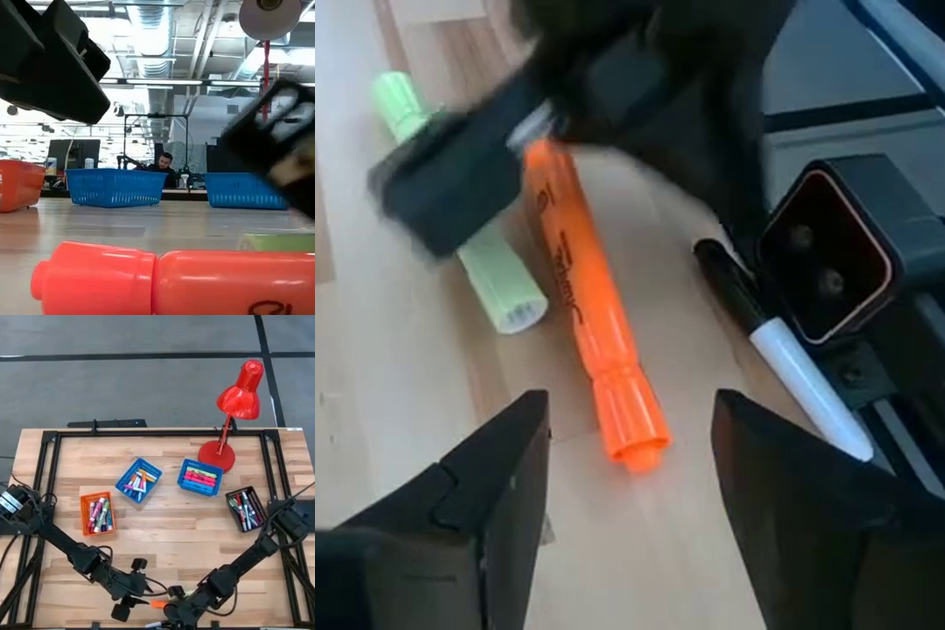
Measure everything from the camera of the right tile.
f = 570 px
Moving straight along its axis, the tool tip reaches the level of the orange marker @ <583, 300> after 73 millimetres.
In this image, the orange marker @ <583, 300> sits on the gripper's left.
